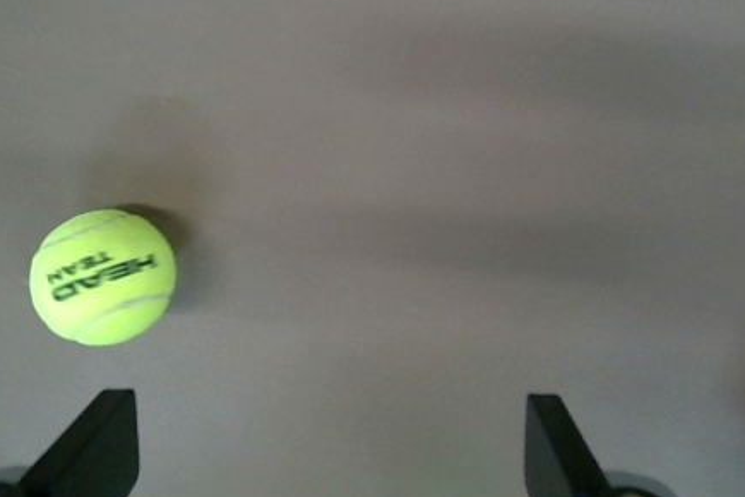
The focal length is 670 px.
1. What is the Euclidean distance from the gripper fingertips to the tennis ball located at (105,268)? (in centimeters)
About 19.3 cm.
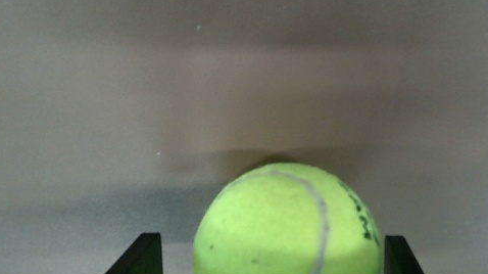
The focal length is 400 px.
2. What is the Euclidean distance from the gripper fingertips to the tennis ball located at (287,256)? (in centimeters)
About 4.5 cm.
